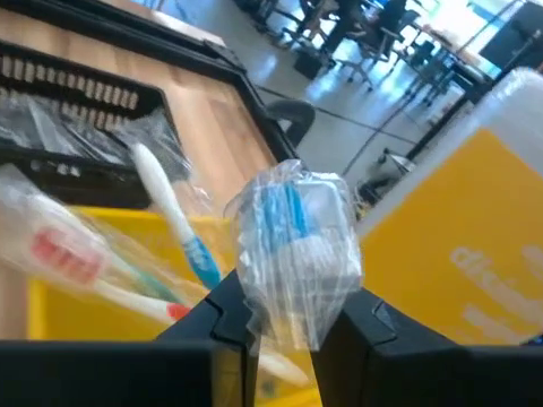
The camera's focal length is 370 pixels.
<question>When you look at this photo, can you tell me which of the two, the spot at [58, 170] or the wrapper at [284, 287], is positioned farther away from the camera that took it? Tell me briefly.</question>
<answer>It's the spot at [58, 170].</answer>
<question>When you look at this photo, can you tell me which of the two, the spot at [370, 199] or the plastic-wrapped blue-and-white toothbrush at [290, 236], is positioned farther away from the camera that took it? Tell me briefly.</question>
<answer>It's the spot at [370, 199].</answer>
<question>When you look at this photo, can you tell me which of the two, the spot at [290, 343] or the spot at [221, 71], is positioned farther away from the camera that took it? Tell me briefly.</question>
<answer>It's the spot at [221, 71].</answer>
